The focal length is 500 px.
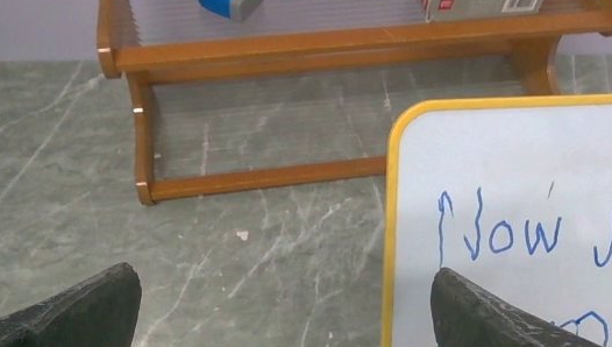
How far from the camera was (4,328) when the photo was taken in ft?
0.290

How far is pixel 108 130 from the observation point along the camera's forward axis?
23.15 inches

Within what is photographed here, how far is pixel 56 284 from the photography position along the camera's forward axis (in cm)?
46.9

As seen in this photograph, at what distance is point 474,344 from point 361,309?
1.224 feet

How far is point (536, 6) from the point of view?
48.1cm

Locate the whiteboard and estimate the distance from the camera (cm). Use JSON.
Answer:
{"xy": [557, 141], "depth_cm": 29.9}

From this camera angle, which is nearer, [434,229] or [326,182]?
[434,229]

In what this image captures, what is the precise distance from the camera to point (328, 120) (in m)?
0.609

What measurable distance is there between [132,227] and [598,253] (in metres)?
0.414

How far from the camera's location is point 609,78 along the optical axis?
26.76 inches

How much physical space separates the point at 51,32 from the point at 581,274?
0.631 metres

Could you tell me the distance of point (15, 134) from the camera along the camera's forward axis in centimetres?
58.0

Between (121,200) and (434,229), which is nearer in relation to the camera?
(434,229)

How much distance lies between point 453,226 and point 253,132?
33.3 cm

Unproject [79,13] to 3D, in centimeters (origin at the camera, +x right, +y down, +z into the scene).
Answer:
(-27.1, -19.1, 61.4)

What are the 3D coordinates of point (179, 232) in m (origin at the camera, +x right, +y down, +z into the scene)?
(-0.129, 0.060, 0.509)

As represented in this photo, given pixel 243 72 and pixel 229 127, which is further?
pixel 243 72

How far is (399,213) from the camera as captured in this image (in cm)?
30.2
